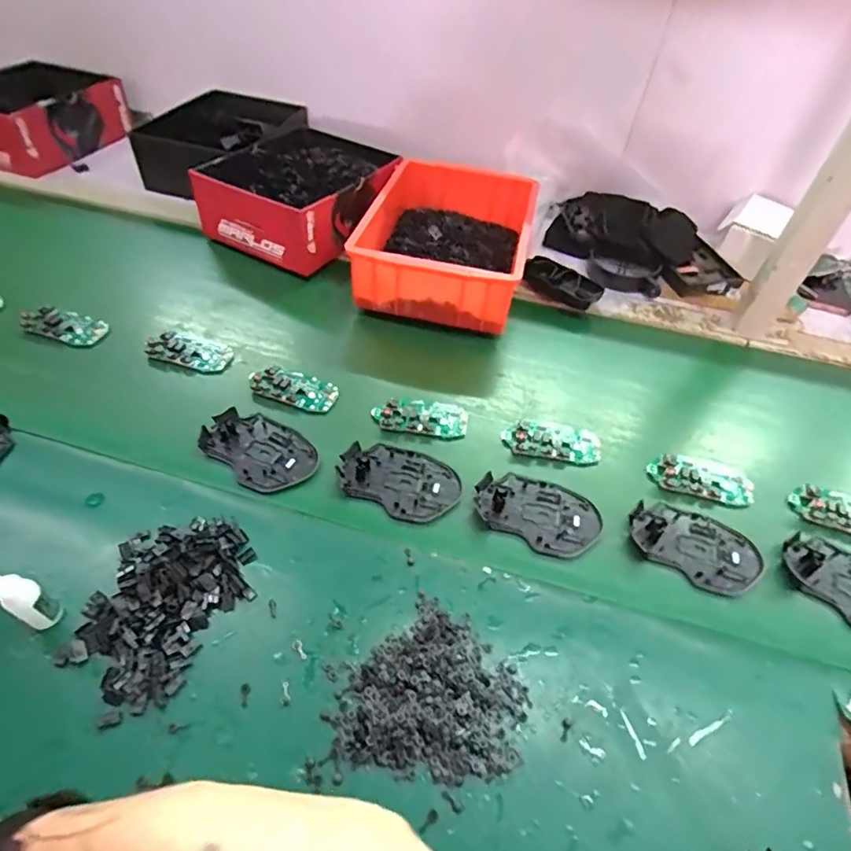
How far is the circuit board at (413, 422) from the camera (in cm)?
55.4
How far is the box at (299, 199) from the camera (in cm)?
76.6
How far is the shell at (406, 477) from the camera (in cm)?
50.1
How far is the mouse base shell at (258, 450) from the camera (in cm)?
51.5
